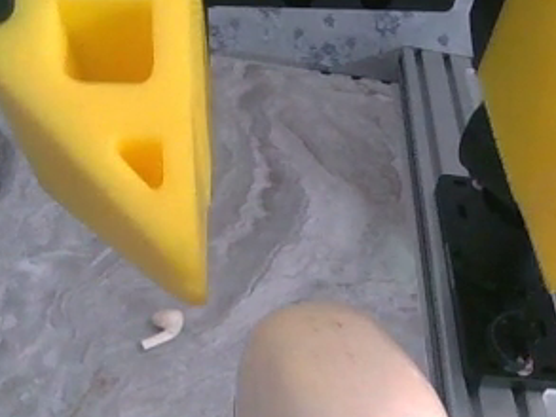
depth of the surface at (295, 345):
3.3 in.
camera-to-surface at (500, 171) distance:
16.8 in.
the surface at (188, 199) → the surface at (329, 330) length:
0.9 in.
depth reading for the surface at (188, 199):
3.4 in.
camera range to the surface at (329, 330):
3.3 in.
